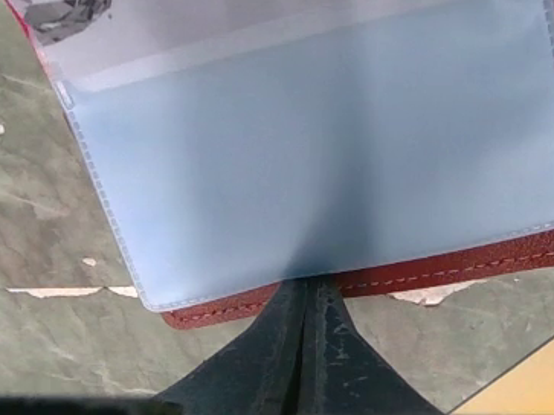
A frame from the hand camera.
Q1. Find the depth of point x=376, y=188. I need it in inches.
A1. 4.9 inches

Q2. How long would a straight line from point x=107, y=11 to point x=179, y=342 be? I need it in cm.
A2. 8.7 centimeters

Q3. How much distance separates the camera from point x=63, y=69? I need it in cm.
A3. 12.5 centimeters

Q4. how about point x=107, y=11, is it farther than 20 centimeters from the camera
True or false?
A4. false

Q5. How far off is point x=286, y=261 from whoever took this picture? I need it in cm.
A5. 13.6 centimeters

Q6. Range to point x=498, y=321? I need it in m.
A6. 0.149 meters

